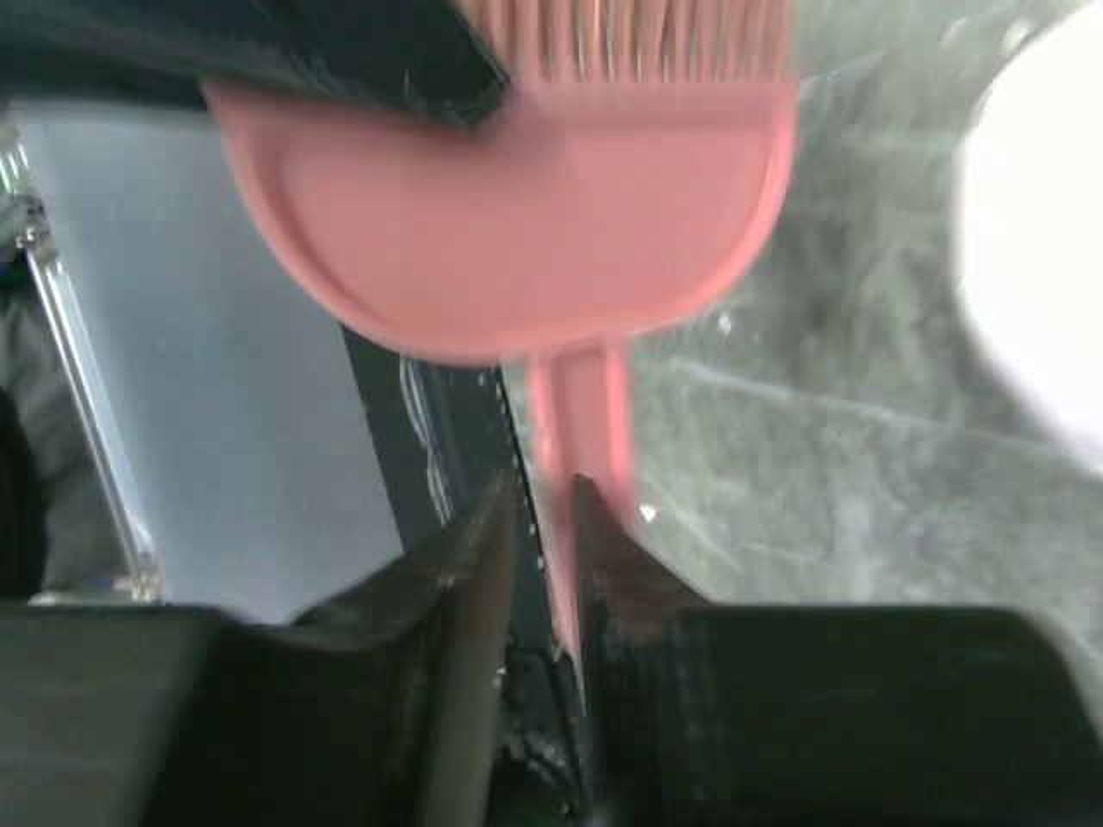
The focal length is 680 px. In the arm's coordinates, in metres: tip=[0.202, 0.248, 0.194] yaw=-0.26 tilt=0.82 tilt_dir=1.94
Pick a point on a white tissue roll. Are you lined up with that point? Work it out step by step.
White tissue roll: pixel (1028, 223)
Where the gripper would land if lowered straight down: (779, 368)
Gap right in the image ≈ 0.084 m
Gap up in the image ≈ 0.058 m
Image right, in the arm's axes = (cos(yaw), sin(yaw)) = (cos(-0.26), sin(-0.26)) = (0.966, -0.257)
Image up, in the arm's axes = (-sin(yaw), cos(yaw)) = (0.257, 0.966)
Move = gap right × image right + gap up × image up = 0.084 × (0.966, -0.257) + 0.058 × (0.257, 0.966) = (0.096, 0.034) m
Goal = tip + move = (0.202, 0.248) + (0.096, 0.034) = (0.298, 0.282) m
Distance to move = √(0.096² + 0.034²) = 0.102 m
Lined up (within 0.02 m)? 0.102 ≥ 0.02, so no
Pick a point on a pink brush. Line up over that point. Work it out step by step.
Pink brush: pixel (573, 228)
Where the gripper would land if lowered straight down: (779, 368)
Gap right in the image ≈ 0.017 m (measured in the arm's xy plane; from this camera angle, the point appears left of the landing spot)
Gap up in the image ≈ 0.056 m
Image right, in the arm's axes = (cos(yaw), sin(yaw)) = (cos(-0.26), sin(-0.26)) = (0.966, -0.257)
Image up, in the arm's axes = (-sin(yaw), cos(yaw)) = (0.257, 0.966)
Move = gap right × image right + gap up × image up = 0.017 × (0.966, -0.257) + 0.056 × (0.257, 0.966) = (0.031, 0.050) m
Goal = tip + move = (0.202, 0.248) + (0.031, 0.050) = (0.233, 0.298) m
Distance to move = √(0.031² + 0.050²) = 0.059 m
Lined up before the move (within 0.02 m)? 0.059 ≥ 0.02, so no
